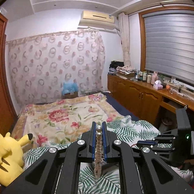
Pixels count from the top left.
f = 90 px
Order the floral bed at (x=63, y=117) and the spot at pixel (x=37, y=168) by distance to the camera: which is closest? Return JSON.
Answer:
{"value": "spot at pixel (x=37, y=168)"}
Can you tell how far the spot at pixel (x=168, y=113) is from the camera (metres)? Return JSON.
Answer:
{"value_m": 1.310}
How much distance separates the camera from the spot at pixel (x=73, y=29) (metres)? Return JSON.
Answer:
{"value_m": 1.602}
